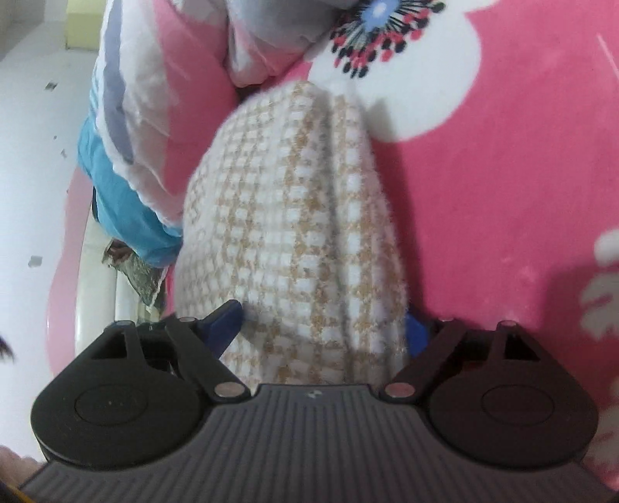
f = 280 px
range the bright blue underside at 128,209 to pixel 541,255 - 28.5 inches
range to the bright blue underside at 128,209 - 22.9 inches
pixel 519,219 observed depth - 3.2 inches
distance from camera to pixel 405,250 - 4.9 inches
